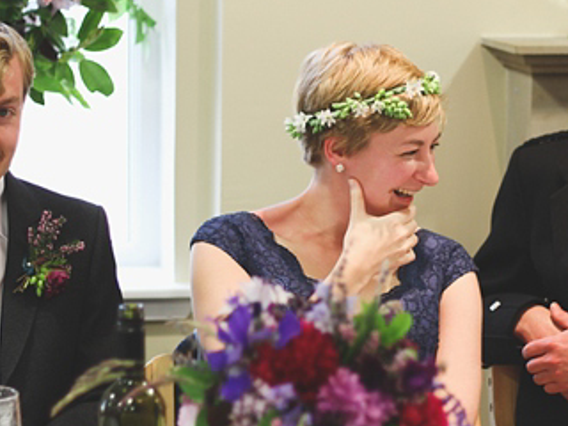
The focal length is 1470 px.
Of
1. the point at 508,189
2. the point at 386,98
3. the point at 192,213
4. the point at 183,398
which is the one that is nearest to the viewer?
the point at 183,398

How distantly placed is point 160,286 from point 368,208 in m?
1.18

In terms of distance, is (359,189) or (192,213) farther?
(192,213)

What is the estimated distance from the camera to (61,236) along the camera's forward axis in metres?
2.99

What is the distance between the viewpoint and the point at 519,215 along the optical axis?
3.46m

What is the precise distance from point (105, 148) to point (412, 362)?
2.83 metres

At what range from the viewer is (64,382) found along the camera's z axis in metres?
2.97

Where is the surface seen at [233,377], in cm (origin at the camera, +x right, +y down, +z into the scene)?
(-5, 17, 155)

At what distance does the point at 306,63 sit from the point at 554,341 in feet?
2.67

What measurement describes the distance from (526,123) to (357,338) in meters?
2.42

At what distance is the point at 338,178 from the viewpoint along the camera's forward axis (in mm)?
3060

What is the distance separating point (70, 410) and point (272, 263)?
1.63ft

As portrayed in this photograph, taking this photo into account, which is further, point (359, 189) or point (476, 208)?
point (476, 208)

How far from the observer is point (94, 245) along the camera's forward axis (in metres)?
3.04

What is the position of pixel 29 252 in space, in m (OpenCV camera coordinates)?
(-0.50, 0.08, 2.94)

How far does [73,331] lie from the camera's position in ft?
9.76

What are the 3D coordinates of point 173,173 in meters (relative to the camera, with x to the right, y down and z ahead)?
(-0.31, -0.11, 4.08)

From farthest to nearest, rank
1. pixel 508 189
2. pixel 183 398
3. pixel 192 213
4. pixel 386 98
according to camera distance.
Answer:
pixel 192 213
pixel 508 189
pixel 386 98
pixel 183 398

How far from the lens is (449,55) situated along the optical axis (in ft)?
13.3

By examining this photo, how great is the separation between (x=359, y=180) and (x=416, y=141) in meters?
0.16

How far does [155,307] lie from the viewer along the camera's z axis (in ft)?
13.4

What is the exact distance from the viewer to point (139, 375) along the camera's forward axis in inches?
71.1

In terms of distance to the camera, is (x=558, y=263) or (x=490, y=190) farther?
(x=490, y=190)
